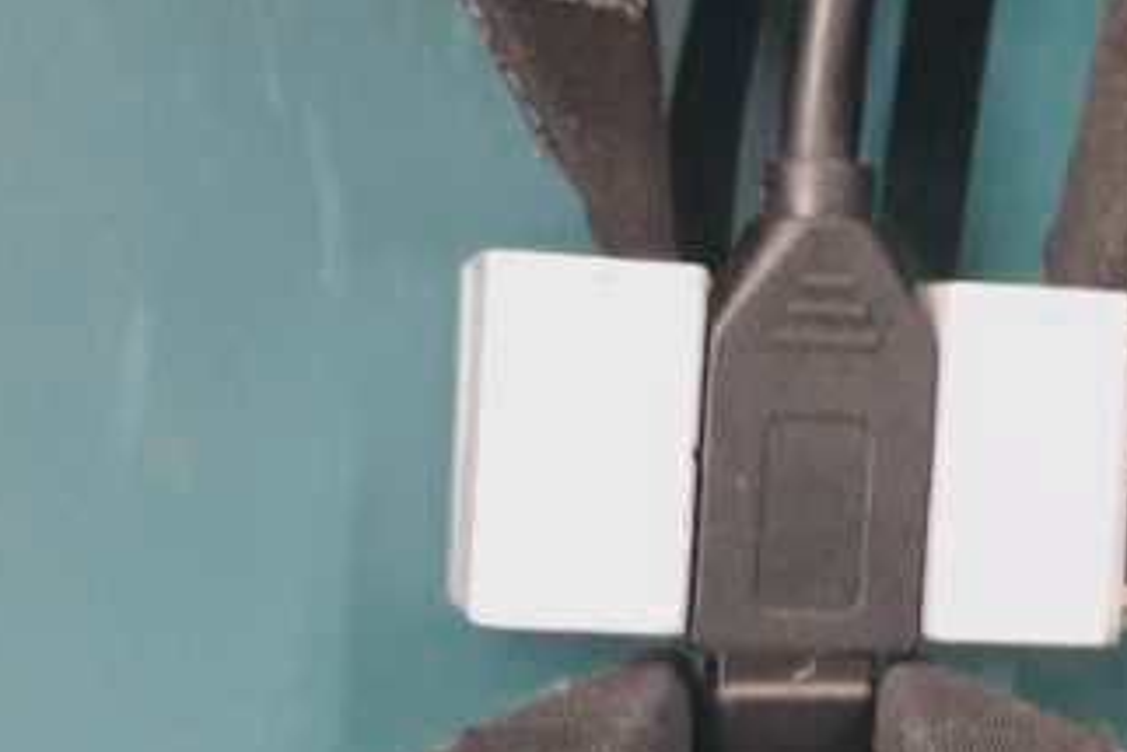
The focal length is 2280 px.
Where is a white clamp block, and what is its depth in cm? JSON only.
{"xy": [579, 348], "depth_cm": 16.2}
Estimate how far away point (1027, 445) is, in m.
0.166
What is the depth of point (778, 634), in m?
0.165
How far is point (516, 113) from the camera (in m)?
0.167
